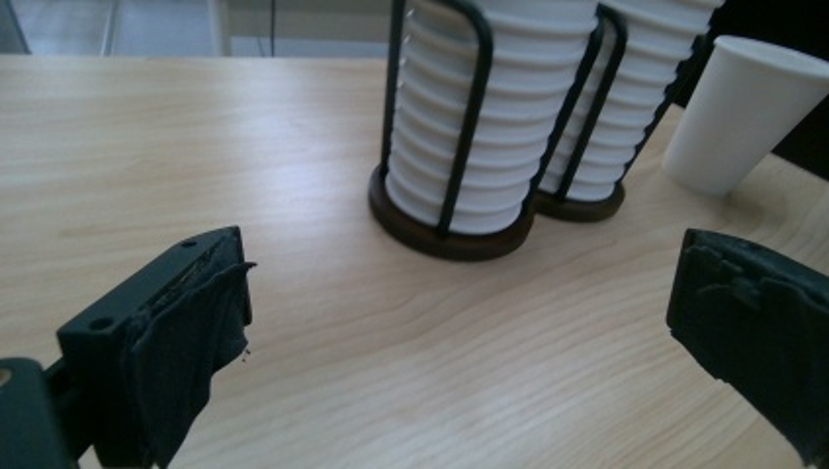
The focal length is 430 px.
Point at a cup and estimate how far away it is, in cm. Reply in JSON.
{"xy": [741, 112], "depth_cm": 31.6}
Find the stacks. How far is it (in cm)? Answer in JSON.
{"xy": [509, 129], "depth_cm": 20.1}
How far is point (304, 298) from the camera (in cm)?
20.4
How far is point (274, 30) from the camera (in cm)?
144.5
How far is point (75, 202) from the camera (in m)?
0.228
